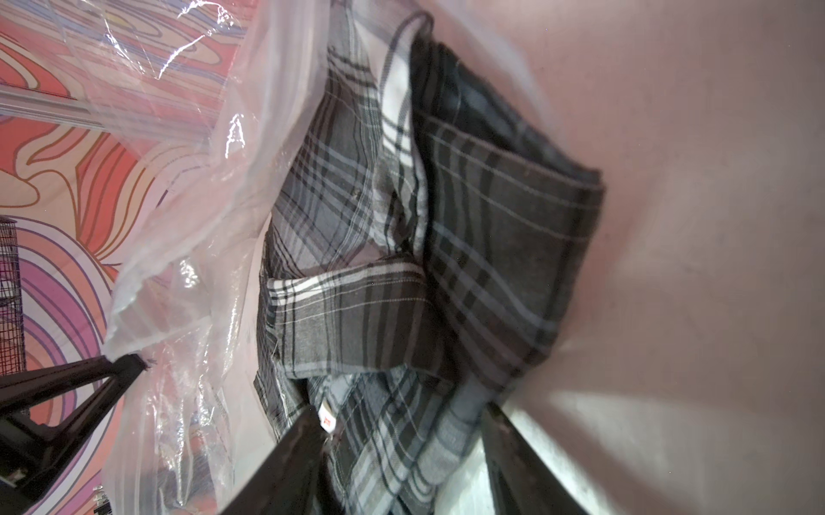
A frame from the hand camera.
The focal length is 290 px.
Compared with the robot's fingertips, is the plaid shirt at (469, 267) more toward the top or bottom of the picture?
The plaid shirt at (469, 267) is nearer the top of the picture than the robot's fingertips.
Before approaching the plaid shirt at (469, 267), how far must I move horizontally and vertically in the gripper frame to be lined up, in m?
Go 0.023 metres right and 0.038 metres up.
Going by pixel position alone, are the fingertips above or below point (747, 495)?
In the shot, the fingertips are above point (747, 495).
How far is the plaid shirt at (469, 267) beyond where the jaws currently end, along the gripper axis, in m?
0.030 metres more.
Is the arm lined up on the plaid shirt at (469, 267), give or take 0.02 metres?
No.
